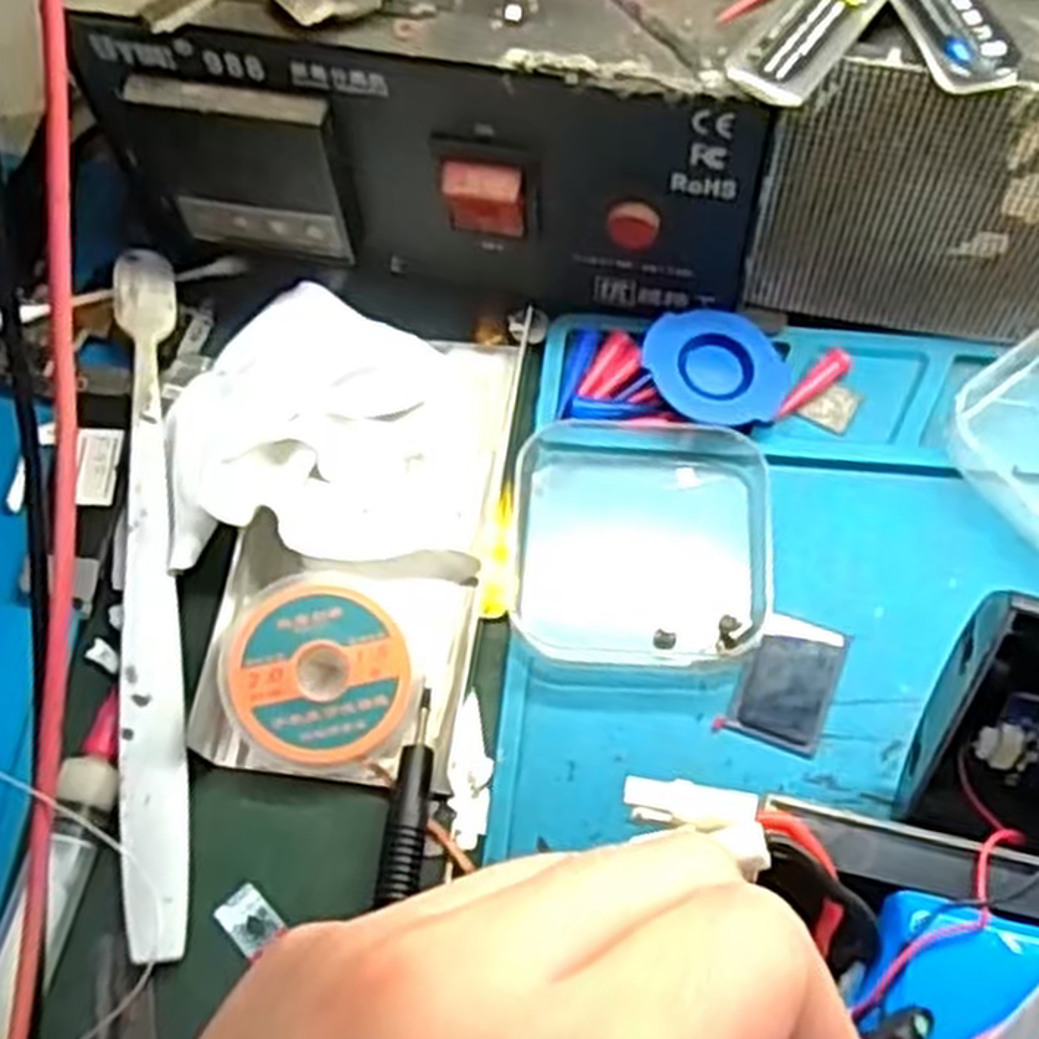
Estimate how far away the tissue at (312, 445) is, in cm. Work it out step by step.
Endpoints: (168, 422), (495, 422)
Real size ≈ 8.3 cm
Size in pixels = 495 − 168 = 327 px
Focal length ≈ 1160 px
Distance from the camera = focal length × real size / size in pixels = 1160 × 8.3 / 327 = 29.4 cm
